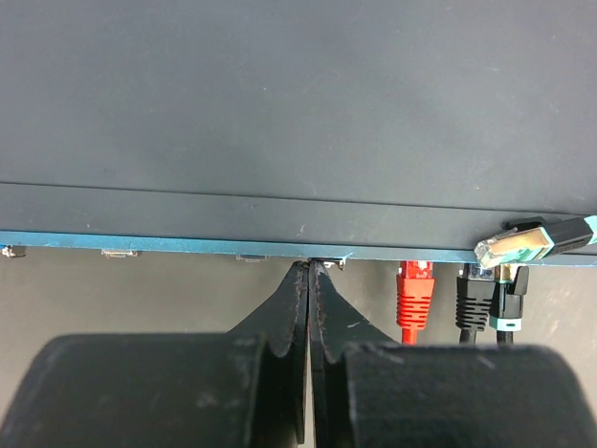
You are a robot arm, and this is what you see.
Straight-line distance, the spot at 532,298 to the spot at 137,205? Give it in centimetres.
19.2 centimetres
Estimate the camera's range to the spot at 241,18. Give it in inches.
5.1 inches
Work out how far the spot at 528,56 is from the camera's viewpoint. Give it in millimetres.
141 millimetres
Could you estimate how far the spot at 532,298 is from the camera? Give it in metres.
0.190 metres
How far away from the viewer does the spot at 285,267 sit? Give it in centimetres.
17.7 centimetres
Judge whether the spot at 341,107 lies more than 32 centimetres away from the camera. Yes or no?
no
